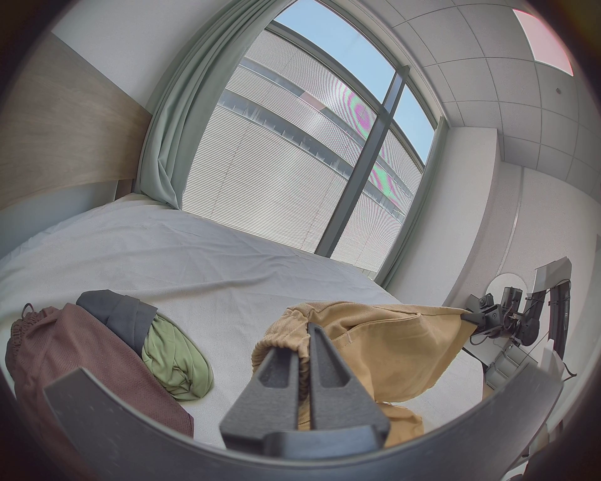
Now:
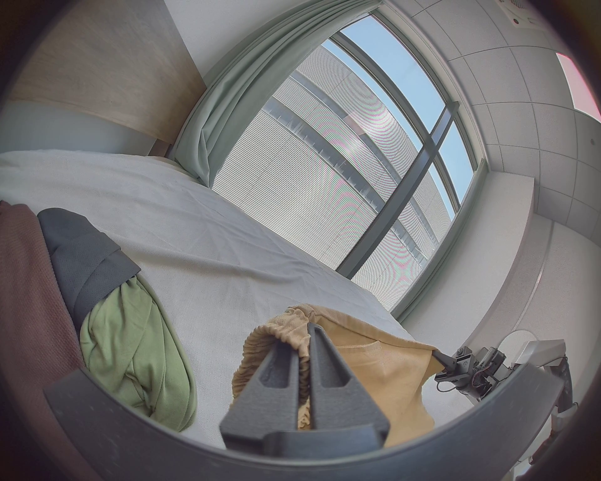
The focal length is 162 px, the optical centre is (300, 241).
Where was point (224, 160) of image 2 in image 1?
[187, 178]
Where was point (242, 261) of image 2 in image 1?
[224, 272]
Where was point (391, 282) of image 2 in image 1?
[373, 245]
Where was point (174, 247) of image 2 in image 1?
[170, 282]
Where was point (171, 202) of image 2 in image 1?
[153, 241]
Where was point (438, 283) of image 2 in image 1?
[419, 237]
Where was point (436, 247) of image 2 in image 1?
[410, 203]
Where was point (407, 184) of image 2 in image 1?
[369, 150]
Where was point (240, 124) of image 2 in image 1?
[190, 140]
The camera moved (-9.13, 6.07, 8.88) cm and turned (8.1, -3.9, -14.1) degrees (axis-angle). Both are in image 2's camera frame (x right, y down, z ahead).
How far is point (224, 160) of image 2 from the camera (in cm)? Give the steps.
In image 1: (187, 178)
Lens distortion: too large to triangulate
Estimated depth ~ 83.5 cm
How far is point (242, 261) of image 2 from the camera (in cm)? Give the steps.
In image 1: (224, 272)
Lens distortion: small
With the camera's turn undone = (224, 272) rotated by (-8.1, 3.9, 14.1) degrees = (227, 277)
Parallax in y = 277 - 261 = 16 px
Pixels from centre = 277 - 241 = 36 px
Depth = (focal length * move down - pixels from centre * move ahead) / parallax = (162 * 6.07 - 36 * 8.88) / 16 = (983.34 - 319.68) / 16 = 663.66 / 16 = 41.5 cm
